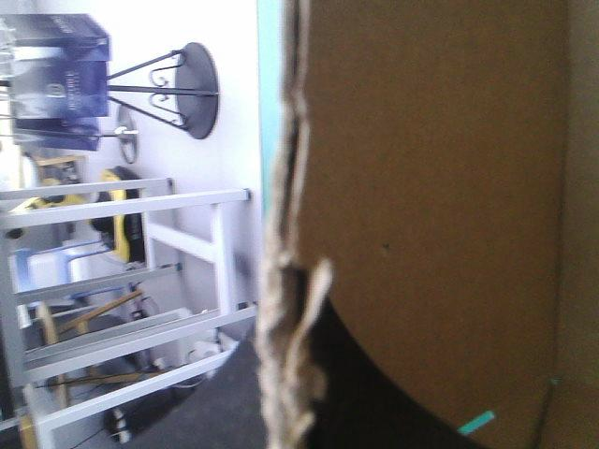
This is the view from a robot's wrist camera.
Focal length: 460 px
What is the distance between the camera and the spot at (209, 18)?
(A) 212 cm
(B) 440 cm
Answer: A
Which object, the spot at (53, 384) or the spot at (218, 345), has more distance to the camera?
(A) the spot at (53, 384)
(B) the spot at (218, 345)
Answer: A
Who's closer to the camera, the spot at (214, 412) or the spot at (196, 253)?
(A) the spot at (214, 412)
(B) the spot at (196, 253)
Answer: A
